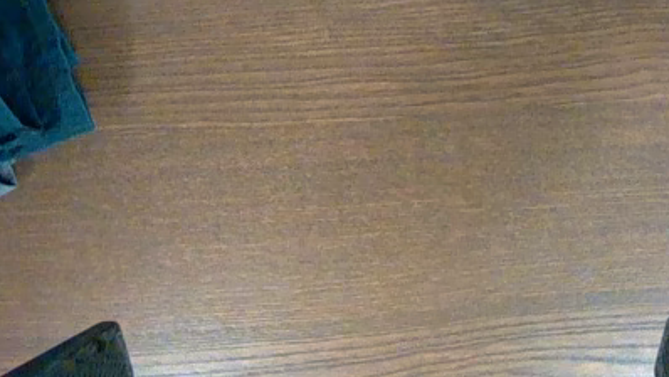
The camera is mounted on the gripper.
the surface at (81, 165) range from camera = 37.7 cm
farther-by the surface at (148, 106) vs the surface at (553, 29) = 5.1 cm
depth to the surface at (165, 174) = 36.7 cm
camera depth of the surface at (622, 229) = 31.7 cm
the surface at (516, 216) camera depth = 32.8 cm
